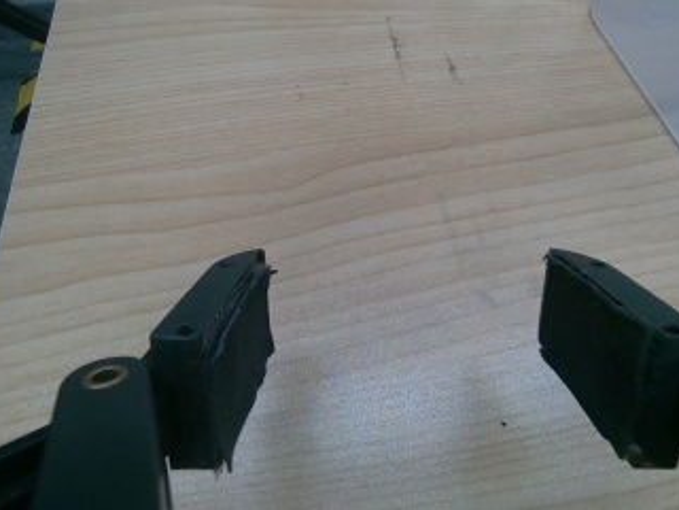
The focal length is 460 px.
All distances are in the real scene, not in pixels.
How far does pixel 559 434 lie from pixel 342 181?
4.07 inches

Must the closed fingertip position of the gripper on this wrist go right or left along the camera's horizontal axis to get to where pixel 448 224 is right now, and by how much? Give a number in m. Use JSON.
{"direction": "right", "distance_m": 0.022}

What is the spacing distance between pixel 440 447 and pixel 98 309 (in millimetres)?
108

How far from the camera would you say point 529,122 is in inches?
6.89

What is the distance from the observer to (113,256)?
15.2 cm

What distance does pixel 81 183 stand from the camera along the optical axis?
6.57 inches

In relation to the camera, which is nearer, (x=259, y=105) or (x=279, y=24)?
(x=259, y=105)

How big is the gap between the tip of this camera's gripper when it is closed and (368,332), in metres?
0.028

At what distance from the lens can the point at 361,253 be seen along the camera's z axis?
0.149 metres

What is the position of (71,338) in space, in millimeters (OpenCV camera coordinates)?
(-79, 25, 138)

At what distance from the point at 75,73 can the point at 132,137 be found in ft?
0.158

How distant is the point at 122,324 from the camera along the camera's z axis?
0.140 metres

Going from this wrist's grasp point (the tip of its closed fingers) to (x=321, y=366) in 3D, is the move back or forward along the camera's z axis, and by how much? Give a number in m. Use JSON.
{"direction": "forward", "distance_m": 0.018}

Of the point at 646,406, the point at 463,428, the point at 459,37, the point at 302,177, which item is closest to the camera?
the point at 646,406

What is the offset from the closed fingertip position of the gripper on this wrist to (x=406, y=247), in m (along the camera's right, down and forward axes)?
(0.007, -0.010, 0.037)

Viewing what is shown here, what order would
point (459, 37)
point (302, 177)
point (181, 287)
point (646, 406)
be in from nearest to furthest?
point (646, 406) < point (181, 287) < point (302, 177) < point (459, 37)

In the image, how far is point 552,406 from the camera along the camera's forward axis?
0.122 metres

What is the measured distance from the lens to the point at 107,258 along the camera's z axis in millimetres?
152

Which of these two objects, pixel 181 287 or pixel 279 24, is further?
pixel 279 24

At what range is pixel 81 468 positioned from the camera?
5.1 centimetres

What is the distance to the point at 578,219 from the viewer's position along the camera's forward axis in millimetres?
152

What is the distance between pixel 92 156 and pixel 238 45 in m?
0.078

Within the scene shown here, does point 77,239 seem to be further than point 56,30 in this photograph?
No

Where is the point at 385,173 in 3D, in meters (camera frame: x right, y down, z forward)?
(0.017, -0.029, 0.165)

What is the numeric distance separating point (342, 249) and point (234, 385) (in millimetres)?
78

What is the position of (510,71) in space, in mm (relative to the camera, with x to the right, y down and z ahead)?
(72, -77, 190)
